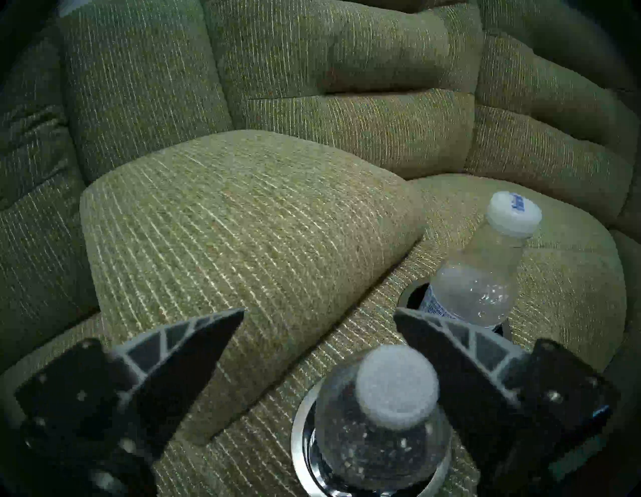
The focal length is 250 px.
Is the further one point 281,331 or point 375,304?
point 375,304

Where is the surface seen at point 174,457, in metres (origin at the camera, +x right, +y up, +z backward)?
(-0.099, -0.144, -0.134)

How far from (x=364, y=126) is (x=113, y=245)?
1.618 feet

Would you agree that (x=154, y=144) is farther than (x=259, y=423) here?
Yes

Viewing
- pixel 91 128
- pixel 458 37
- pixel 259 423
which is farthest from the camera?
pixel 458 37

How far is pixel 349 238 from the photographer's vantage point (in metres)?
0.193

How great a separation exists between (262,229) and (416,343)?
0.409 ft

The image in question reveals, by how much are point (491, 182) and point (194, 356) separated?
0.786 meters

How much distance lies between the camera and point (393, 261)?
0.799 ft

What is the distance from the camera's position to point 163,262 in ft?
0.485

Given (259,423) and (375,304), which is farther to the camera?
(375,304)

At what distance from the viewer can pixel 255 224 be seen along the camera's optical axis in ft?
0.582

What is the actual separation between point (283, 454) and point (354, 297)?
4.97 inches

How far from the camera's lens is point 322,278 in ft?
0.569

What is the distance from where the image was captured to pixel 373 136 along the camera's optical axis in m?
0.510

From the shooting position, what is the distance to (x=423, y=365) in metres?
0.071

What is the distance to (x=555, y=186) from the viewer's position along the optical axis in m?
0.589

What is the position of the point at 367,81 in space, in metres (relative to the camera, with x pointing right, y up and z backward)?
(0.107, 0.362, -0.498)

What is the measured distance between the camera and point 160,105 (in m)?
0.375

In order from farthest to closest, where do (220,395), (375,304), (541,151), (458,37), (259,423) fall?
1. (541,151)
2. (458,37)
3. (375,304)
4. (259,423)
5. (220,395)

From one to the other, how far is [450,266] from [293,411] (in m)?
0.161

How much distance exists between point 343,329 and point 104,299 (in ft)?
0.592

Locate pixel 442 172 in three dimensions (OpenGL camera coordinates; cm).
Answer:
(34.4, 20.8, -64.8)
